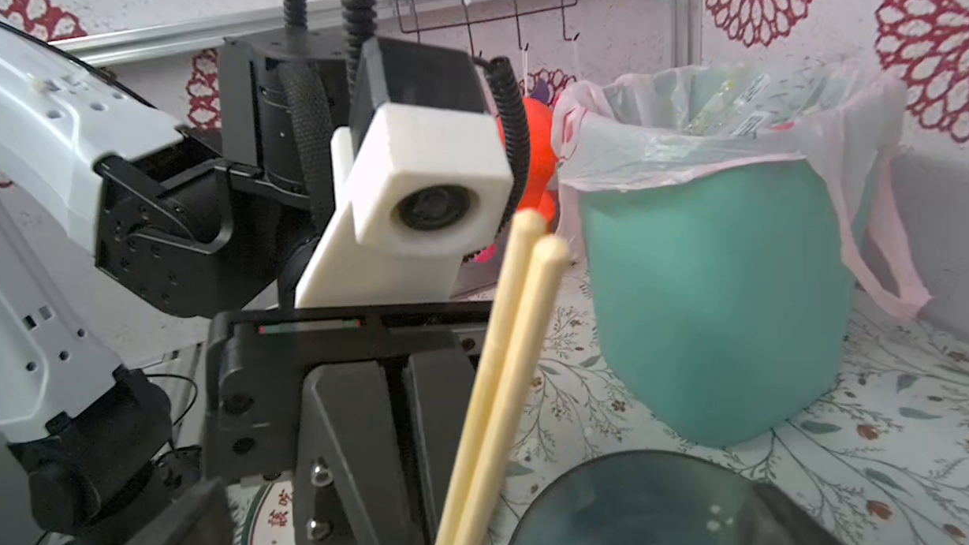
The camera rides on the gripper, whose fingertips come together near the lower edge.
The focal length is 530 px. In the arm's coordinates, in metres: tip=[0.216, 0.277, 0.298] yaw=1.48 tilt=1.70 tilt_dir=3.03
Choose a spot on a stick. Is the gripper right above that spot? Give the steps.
Stick: at (527, 226)
Where the gripper would land: (490, 516)
Offset right in the picture ~ 0.013 m
Offset up in the picture ~ -0.007 m (measured parallel to the ground, though from here the point appears above the landing spot)
Picture right, in the arm's axes = (cos(yaw), sin(yaw)) = (cos(1.48), sin(1.48)) = (0.091, 0.996)
Picture up, in the arm's axes = (-sin(yaw), cos(yaw)) = (-0.996, 0.091)
Move = offset right * picture right + offset up * picture up = 0.013 * (0.091, 0.996) + (-0.007) * (-0.996, 0.091) = (0.008, 0.012) m
Goal = tip + move = (0.216, 0.277) + (0.008, 0.012) = (0.224, 0.289) m
Length of the move = sqrt(0.008**2 + 0.012**2) = 0.014 m
Lined up (within 0.02 m)? 0.014 < 0.02, so yes
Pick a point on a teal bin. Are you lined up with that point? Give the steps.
Teal bin: at (721, 278)
Where the gripper would land: (490, 516)
Offset right in the picture ~ 0.150 m
Offset up in the picture ~ 0.273 m
Picture right, in the arm's axes = (cos(yaw), sin(yaw)) = (cos(1.48), sin(1.48)) = (0.091, 0.996)
Picture up, in the arm's axes = (-sin(yaw), cos(yaw)) = (-0.996, 0.091)
Move = offset right * picture right + offset up * picture up = 0.150 * (0.091, 0.996) + 0.273 * (-0.996, 0.091) = (-0.258, 0.174) m
Goal = tip + move = (0.216, 0.277) + (-0.258, 0.174) = (-0.042, 0.451) m
Length of the move = sqrt((-0.258)**2 + 0.174**2) = 0.311 m
Lined up (within 0.02 m)? 0.311 >= 0.02, so no
